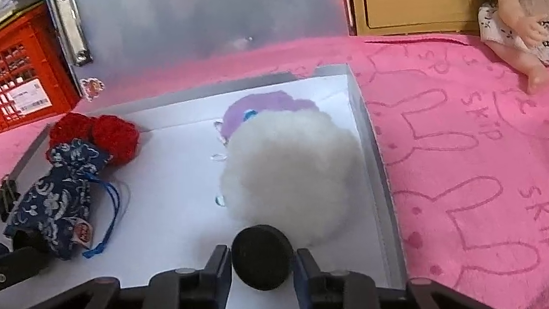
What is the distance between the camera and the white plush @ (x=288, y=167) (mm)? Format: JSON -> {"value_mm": 188}
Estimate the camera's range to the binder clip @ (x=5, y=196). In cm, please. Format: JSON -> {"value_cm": 25.9}
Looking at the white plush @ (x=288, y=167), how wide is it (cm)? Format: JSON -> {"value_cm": 6.8}
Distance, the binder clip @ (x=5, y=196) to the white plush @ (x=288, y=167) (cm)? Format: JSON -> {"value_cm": 24.4}
